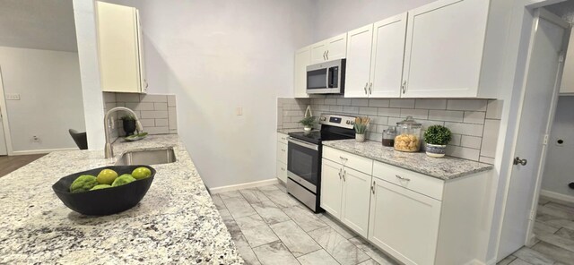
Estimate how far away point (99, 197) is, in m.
0.832
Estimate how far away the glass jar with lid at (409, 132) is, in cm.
220.0
